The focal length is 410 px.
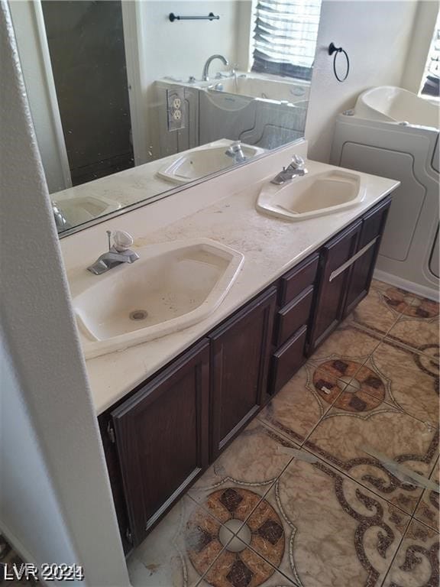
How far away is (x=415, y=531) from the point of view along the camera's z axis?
141 cm

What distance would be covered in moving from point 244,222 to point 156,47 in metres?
0.68

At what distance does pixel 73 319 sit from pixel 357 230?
4.83ft

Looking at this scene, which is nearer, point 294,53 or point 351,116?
point 294,53

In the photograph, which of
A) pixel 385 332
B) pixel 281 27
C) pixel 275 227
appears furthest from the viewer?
pixel 385 332

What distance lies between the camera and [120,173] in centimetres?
139

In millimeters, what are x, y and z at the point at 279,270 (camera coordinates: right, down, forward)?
(195, -77, 1354)

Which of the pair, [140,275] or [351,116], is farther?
[351,116]

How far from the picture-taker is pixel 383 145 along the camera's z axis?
242cm

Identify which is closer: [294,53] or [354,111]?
[294,53]

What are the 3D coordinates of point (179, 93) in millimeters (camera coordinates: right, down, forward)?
(-152, -744, 1528)

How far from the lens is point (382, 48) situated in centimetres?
267

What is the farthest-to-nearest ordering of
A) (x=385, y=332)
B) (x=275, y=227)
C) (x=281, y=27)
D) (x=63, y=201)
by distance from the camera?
(x=385, y=332) → (x=281, y=27) → (x=275, y=227) → (x=63, y=201)

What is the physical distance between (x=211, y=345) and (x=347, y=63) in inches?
81.6

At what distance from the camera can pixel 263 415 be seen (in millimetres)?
1808

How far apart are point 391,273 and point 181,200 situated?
1744 millimetres

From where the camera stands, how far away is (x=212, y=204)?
1765mm

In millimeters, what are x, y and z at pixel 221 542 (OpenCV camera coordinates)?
(6, 820, 1354)

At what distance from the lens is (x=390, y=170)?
8.04 ft

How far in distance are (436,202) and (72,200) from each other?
6.72ft

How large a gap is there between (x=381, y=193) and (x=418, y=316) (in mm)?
925

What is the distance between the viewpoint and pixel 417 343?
7.44ft

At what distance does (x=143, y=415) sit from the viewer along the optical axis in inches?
39.2
